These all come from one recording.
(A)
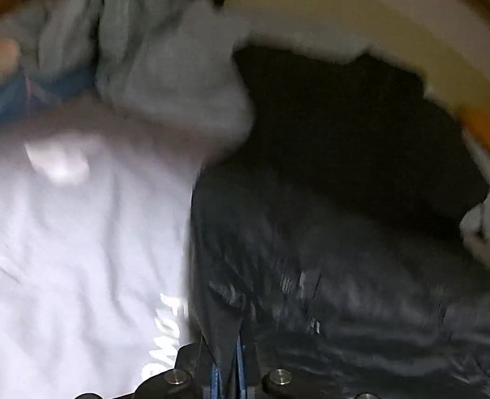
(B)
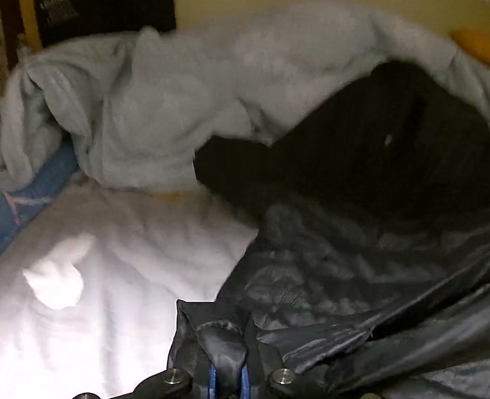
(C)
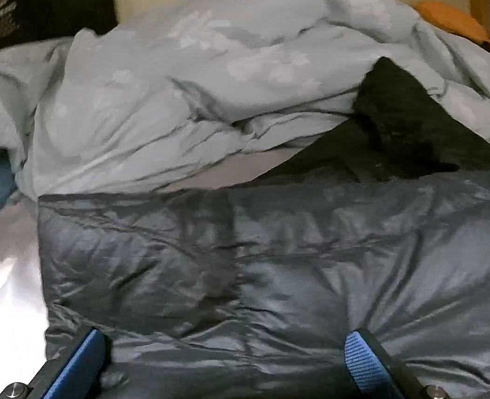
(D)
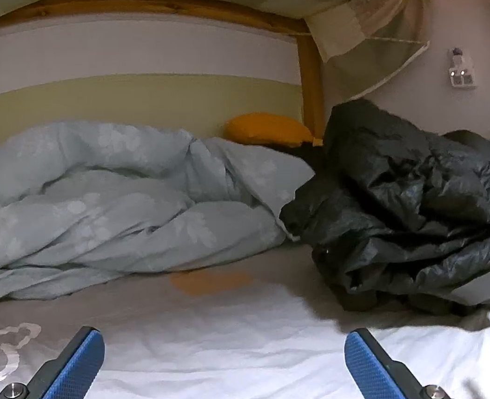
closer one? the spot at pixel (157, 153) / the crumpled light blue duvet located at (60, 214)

The crumpled light blue duvet located at (60, 214)

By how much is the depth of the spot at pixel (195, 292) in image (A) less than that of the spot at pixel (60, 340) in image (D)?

68 mm

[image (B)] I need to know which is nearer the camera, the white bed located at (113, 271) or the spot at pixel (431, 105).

The white bed located at (113, 271)

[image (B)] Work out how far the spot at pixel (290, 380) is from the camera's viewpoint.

70 mm

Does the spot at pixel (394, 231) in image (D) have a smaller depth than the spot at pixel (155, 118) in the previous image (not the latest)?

Yes

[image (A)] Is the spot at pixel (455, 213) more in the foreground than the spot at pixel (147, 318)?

No

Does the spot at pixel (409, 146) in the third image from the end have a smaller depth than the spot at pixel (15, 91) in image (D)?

Yes

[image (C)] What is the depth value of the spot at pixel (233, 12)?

431 mm

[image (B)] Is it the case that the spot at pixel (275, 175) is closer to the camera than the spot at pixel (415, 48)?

Yes

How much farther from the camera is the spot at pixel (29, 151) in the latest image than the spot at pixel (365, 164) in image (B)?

63 mm

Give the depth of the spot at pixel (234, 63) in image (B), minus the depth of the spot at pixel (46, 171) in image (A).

256 mm

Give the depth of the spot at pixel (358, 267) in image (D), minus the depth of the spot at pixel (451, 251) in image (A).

-125 mm

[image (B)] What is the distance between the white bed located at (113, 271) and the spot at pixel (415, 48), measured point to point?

736 mm

